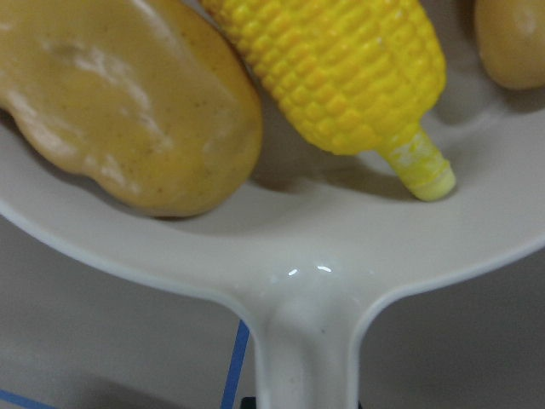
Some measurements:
In terms of distance to the camera, which is greater: the surface at (450, 371) or the surface at (276, 251)?
Answer: Farther: the surface at (450, 371)
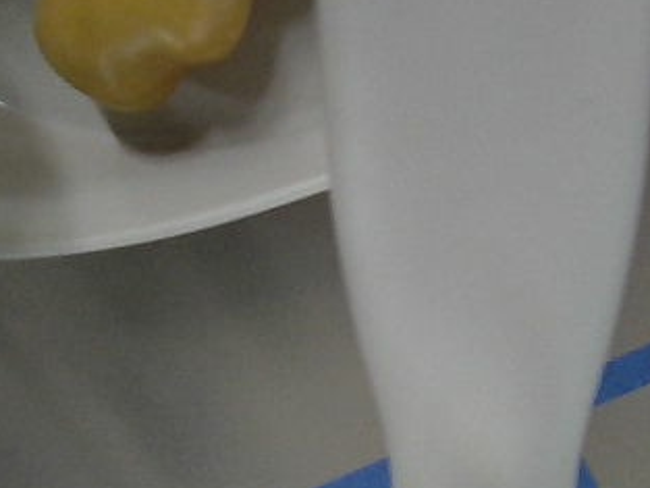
In terms of distance to the camera, which is greater: the surface at (175, 314) or the surface at (339, 30)?
Answer: Farther: the surface at (175, 314)
